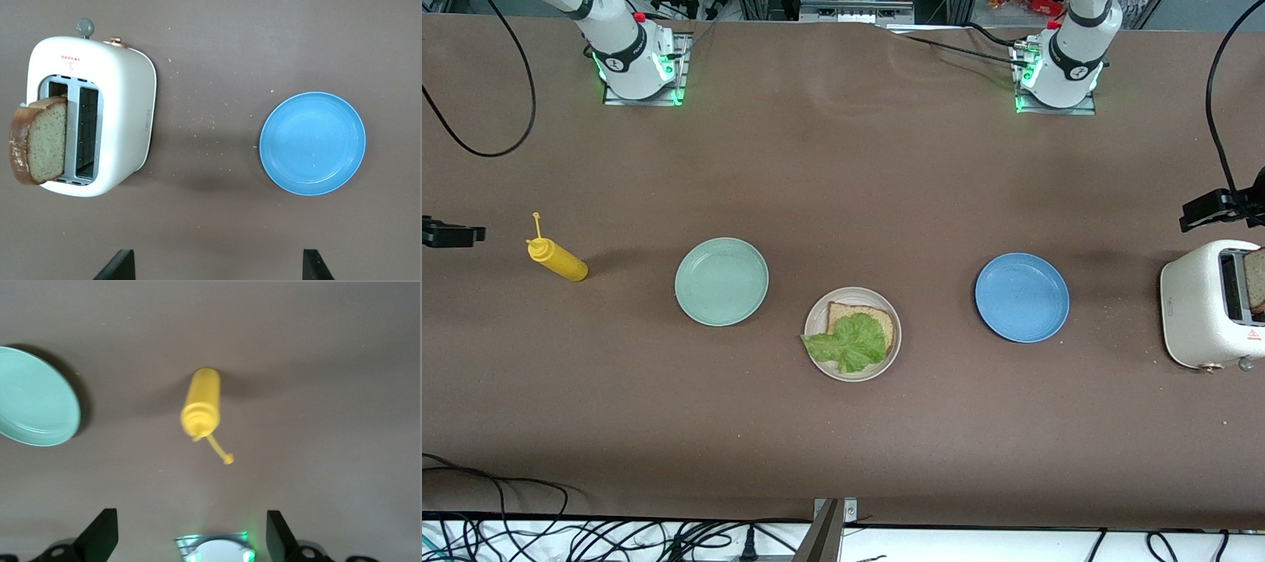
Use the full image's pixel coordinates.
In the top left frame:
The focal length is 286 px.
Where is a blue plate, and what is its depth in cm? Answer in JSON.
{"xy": [313, 143], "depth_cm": 54.8}
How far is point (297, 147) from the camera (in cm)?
55.0
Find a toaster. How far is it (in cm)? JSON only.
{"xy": [118, 108], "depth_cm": 38.7}
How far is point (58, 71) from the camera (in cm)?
37.0
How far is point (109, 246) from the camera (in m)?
0.609
